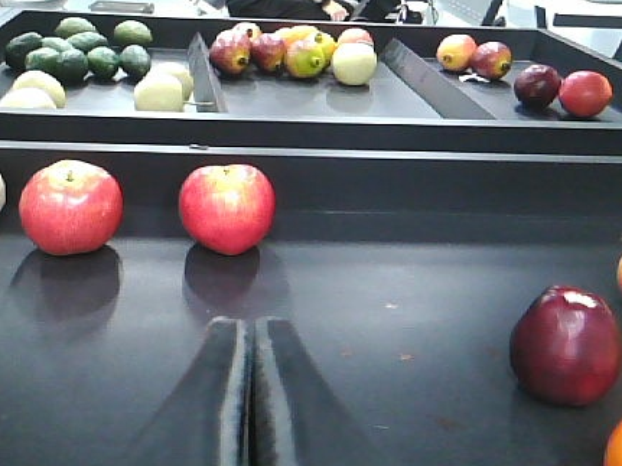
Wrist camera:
how far past the dark red apple at pixel column 564, row 346 is point column 526, row 215, depth-wise
(Unit: cm) Leave out the unit.

36.1

Say whether point column 605, row 449 is located less than 100 cm from the camera that shot this.

Yes.

Point column 609, row 149 is how far from the camera in cm? Leave out the unit.

98.7

Give the depth of point column 195, row 26 relative to the camera. (Unit: cm) Leave out the unit.

154.7

